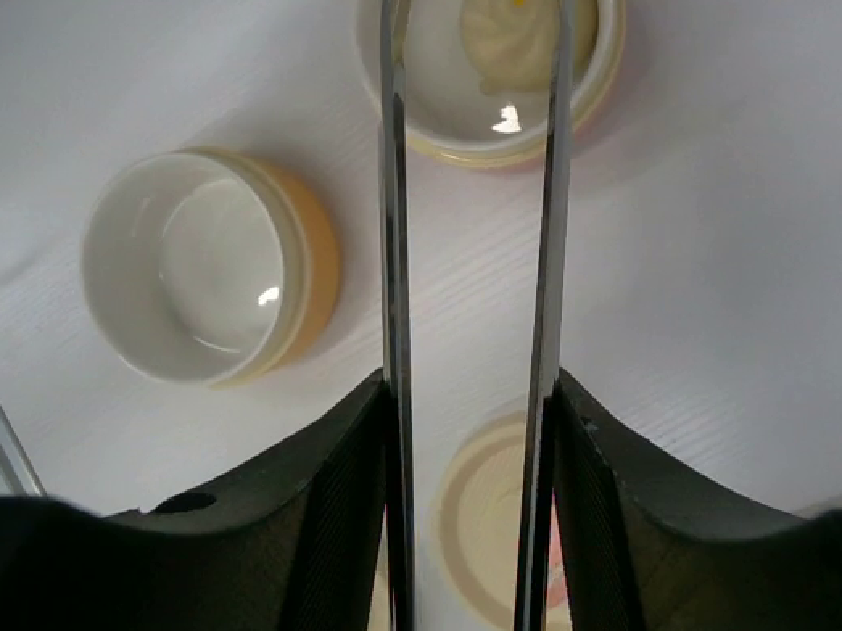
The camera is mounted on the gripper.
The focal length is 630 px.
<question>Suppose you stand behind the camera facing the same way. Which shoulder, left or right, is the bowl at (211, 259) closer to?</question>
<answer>left</answer>
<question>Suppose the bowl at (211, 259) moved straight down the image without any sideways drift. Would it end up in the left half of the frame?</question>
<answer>yes</answer>
